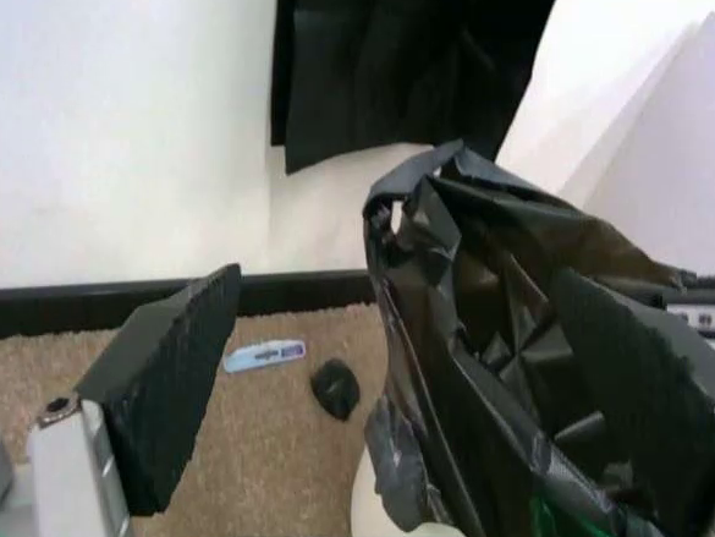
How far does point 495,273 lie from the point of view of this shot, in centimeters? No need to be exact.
28 cm.
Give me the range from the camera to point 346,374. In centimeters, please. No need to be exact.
52 cm.
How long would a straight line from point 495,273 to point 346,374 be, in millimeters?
284 mm.
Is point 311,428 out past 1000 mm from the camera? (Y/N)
N.
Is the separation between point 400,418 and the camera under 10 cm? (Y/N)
N.
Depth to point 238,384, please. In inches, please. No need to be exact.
19 in.
